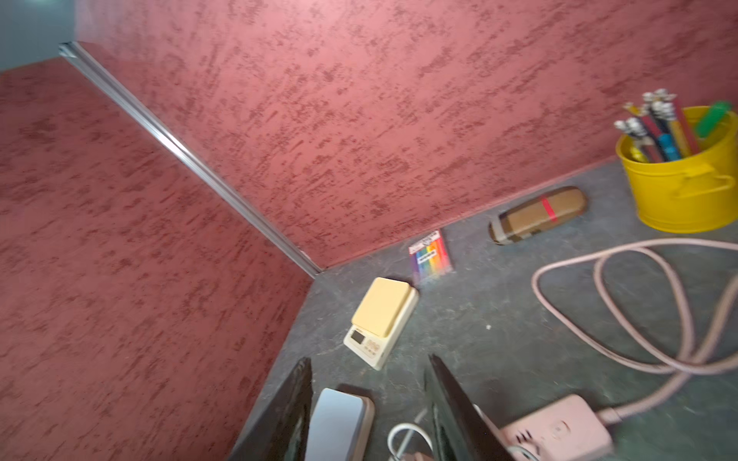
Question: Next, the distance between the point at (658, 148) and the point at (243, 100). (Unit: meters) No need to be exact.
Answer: Approximately 0.75 m.

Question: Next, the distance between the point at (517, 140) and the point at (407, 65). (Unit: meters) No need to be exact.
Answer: Approximately 0.26 m.

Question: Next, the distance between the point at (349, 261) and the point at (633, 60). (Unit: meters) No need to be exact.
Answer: Approximately 0.78 m.

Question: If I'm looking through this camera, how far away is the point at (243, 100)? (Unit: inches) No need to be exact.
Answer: Approximately 25 in.

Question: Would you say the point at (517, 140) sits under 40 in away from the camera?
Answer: Yes.

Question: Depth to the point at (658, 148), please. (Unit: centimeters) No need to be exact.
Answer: Approximately 29 cm.

